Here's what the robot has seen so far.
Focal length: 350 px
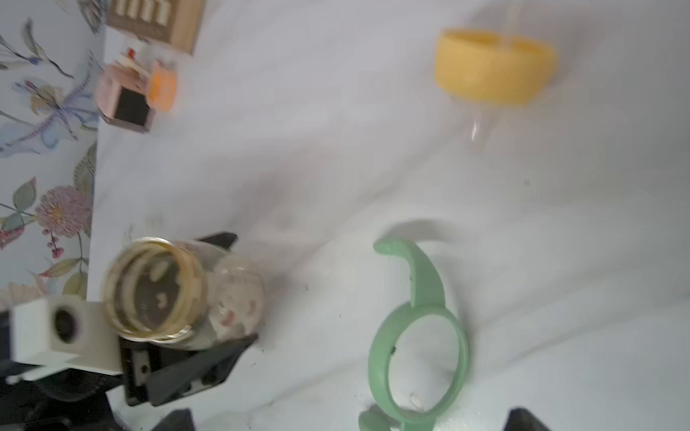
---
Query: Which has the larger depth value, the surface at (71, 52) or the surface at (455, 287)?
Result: surface at (71, 52)
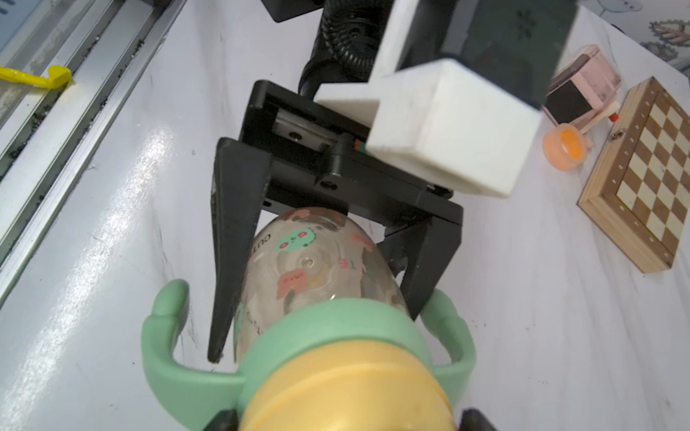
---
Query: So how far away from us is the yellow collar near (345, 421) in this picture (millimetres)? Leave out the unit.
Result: 70
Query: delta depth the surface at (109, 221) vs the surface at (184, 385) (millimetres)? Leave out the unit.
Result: 166
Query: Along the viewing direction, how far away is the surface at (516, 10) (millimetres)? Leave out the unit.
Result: 77
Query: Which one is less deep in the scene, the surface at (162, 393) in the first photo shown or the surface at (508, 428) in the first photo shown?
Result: surface at (508, 428) in the first photo shown
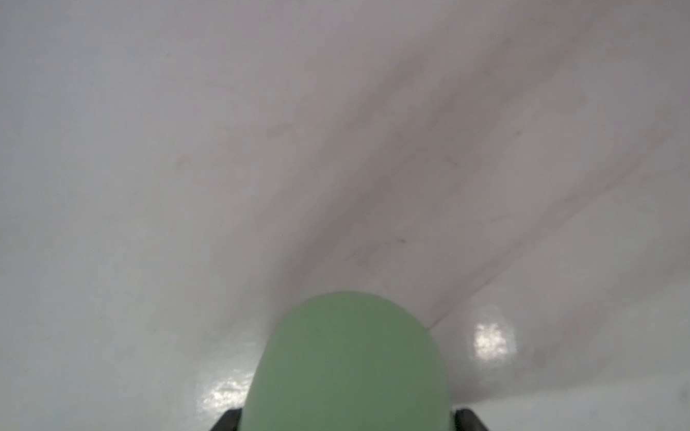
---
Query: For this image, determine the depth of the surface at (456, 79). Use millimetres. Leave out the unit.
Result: 83
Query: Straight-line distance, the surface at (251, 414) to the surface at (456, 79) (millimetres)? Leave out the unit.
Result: 87
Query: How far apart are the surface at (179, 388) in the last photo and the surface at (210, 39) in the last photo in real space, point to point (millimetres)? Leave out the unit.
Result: 97
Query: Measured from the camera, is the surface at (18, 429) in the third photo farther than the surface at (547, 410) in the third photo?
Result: yes
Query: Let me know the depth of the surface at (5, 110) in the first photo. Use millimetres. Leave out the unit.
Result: 597
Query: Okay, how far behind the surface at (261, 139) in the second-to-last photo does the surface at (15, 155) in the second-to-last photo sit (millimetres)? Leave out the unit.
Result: 113
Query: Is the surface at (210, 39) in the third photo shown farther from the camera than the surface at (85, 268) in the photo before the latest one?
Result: no
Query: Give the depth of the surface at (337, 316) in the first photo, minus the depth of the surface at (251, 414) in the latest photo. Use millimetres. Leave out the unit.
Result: 211
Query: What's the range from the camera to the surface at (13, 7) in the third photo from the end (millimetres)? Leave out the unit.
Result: 604
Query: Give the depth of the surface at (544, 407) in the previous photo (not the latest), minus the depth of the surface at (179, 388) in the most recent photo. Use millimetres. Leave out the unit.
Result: 222
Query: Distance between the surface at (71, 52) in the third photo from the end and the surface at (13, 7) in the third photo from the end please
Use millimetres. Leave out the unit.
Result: 90
